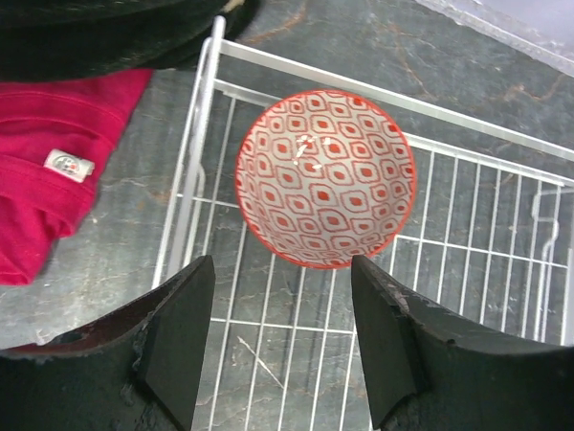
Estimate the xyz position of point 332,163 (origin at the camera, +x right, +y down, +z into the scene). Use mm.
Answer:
(32, -37, 266)

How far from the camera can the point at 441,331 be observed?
7.5 centimetres

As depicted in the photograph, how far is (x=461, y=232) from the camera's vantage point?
397 millimetres

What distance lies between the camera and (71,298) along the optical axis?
281 mm

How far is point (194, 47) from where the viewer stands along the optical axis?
0.895 feet

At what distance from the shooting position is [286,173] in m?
0.269

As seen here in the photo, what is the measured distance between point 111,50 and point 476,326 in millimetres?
240

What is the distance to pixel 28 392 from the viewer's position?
0.151 feet

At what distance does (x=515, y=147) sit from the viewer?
426 mm

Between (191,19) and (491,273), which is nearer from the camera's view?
(191,19)

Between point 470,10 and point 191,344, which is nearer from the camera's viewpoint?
point 191,344

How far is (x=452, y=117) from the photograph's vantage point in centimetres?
39.2

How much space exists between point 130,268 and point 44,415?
263 mm

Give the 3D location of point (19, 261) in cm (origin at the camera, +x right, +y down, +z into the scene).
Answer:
(-18.3, 3.2, 25.2)

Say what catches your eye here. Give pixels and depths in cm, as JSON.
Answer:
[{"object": "red cloth", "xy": [33, 188], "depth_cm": 25.6}]

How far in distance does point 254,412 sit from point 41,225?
0.225 m

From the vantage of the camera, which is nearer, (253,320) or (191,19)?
(191,19)

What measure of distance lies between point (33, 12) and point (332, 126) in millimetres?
179
